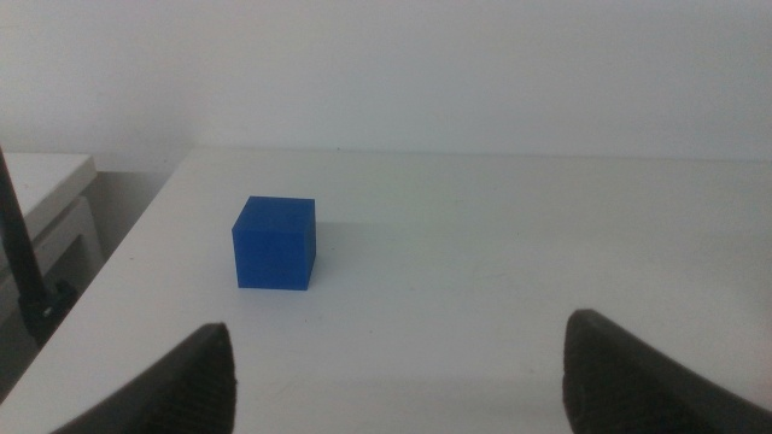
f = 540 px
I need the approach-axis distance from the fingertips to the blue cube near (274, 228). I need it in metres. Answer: 0.257 metres
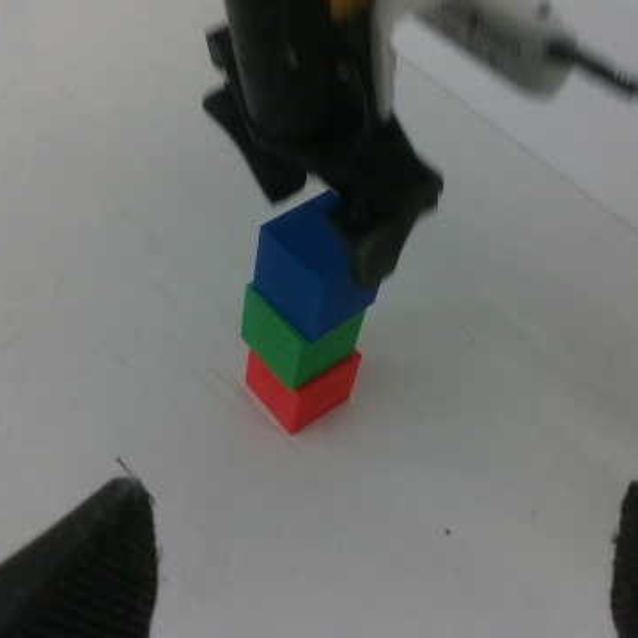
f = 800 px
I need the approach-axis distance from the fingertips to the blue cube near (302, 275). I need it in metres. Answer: 0.289 metres
